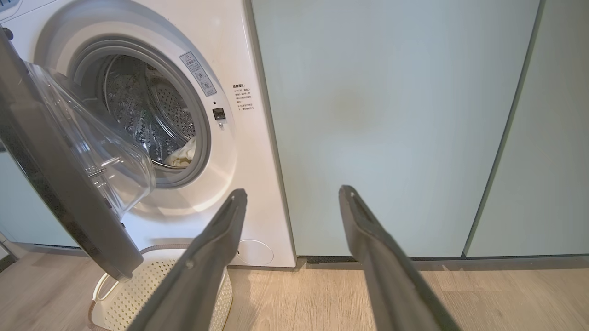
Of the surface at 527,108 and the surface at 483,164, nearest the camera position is the surface at 527,108.
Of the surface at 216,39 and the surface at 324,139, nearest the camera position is the surface at 216,39.
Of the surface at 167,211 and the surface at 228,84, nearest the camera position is the surface at 228,84.
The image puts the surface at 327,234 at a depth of 0.547 metres.
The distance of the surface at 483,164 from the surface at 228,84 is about 0.490 metres.
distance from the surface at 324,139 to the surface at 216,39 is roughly 0.246 metres
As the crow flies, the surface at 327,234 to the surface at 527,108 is 0.448 metres.
